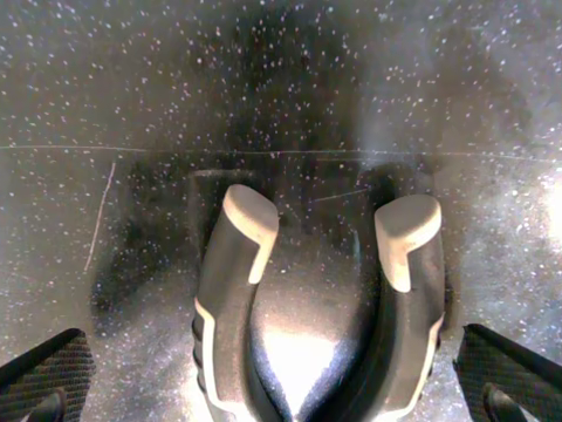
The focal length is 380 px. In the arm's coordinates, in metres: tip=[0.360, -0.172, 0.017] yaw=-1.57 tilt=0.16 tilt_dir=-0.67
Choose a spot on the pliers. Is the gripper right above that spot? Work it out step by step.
Pliers: pixel (375, 396)
Spot straight below the gripper: (265, 340)
Offset right in the picture ≈ 0.027 m
Offset up in the picture ≈ -0.007 m
Picture right, in the arm's axes = (cos(yaw), sin(yaw)) = (cos(-1.57), sin(-1.57)) = (0.001, -1.000)
Picture up, in the arm's axes = (-sin(yaw), cos(yaw)) = (1.000, 0.001)
Move = offset right * picture right + offset up * picture up = 0.027 * (0.001, -1.000) + (-0.007) * (1.000, 0.001) = (-0.007, -0.027) m
Goal = tip + move = (0.360, -0.172) + (-0.007, -0.027) = (0.353, -0.199) m
Distance to move = sqrt((-0.007)^2 + (-0.027)^2) = 0.028 m
Lined up (within 0.02 m)? 0.028 >= 0.02, so no
